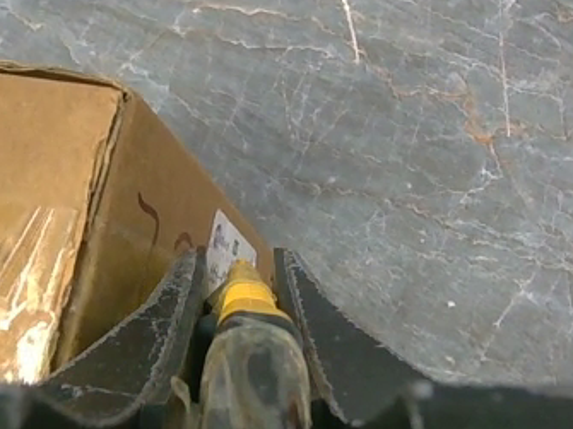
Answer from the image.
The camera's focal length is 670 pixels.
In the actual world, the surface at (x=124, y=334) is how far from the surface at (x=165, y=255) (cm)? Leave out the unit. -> 5.5
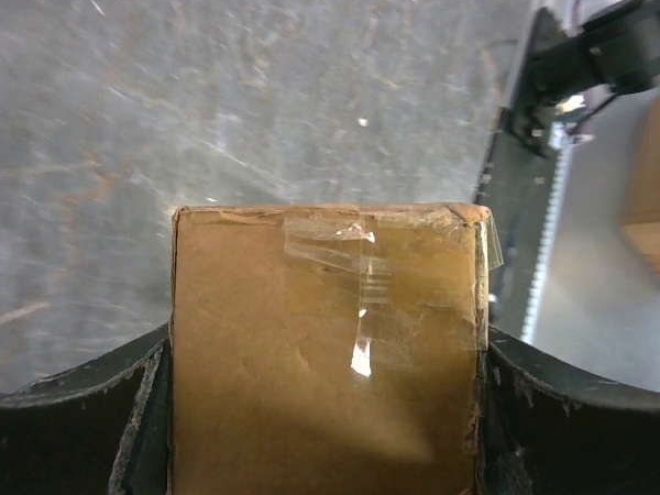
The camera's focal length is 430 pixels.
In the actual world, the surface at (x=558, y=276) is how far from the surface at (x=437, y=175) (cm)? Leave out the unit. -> 21.7
